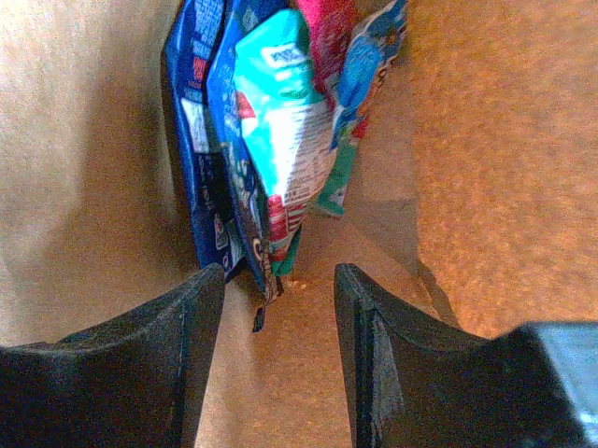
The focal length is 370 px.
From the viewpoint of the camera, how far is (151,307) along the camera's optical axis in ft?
0.31

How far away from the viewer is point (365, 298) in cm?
10.3

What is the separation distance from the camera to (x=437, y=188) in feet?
0.91

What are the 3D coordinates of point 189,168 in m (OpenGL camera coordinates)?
(-0.061, 0.032, -0.201)

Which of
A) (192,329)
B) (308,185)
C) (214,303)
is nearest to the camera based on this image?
(192,329)

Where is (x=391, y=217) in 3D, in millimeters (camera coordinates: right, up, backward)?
(81, 8, -323)

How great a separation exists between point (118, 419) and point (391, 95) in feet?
0.94

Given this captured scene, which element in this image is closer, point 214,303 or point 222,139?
point 214,303

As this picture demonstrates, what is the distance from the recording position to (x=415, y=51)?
0.27 metres

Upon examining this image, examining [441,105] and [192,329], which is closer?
[192,329]

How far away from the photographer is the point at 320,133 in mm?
229

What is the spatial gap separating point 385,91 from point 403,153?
2.02 inches

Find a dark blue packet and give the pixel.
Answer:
[198, 140]

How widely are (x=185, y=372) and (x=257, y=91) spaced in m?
0.17

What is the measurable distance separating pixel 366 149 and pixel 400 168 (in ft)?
0.11

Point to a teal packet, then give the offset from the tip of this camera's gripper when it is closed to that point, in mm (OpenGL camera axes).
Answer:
(280, 121), offset (-3, 80, -70)

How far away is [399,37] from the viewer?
0.27 meters

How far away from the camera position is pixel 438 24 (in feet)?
0.78

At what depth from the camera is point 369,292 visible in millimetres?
107
